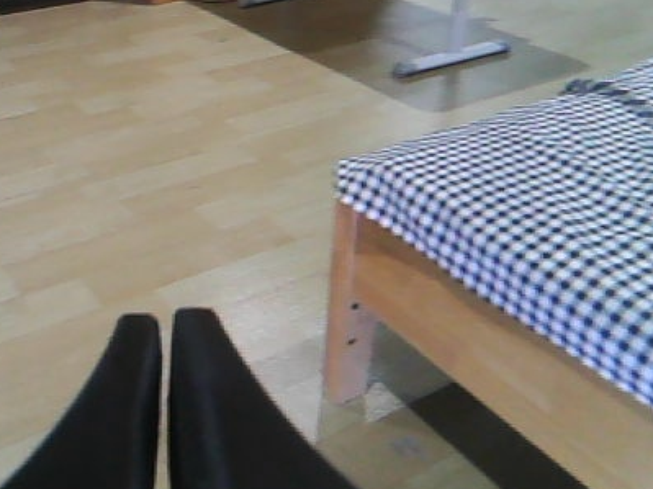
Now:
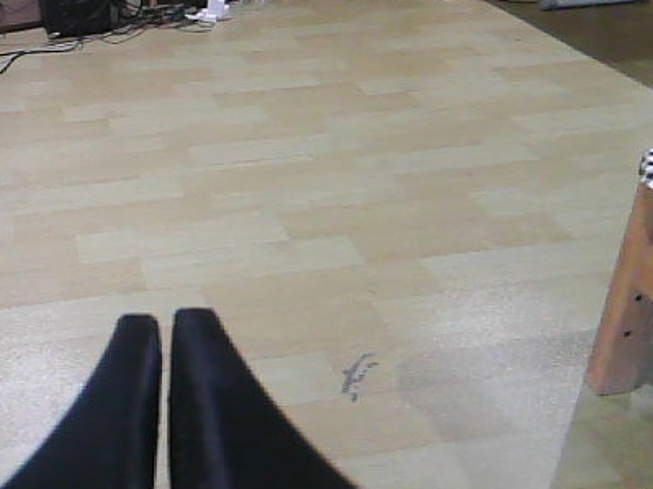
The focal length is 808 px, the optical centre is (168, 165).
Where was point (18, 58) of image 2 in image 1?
out of view
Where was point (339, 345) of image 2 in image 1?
hidden
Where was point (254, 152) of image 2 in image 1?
out of view
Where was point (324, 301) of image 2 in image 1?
[61, 362]
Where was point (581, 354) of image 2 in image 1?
[315, 364]
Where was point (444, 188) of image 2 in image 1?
[171, 207]
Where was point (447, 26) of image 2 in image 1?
[158, 33]
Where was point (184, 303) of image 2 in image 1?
out of view
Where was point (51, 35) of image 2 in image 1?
out of view
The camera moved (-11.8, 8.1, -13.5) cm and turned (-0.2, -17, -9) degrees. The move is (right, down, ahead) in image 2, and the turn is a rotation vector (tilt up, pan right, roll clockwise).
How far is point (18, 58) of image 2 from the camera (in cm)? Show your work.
Match in image 1: out of view, so can't triangulate
Estimated depth ~ 293.3 cm
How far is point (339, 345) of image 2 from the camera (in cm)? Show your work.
Match in image 1: hidden, so can't triangulate
Estimated depth ~ 149.0 cm
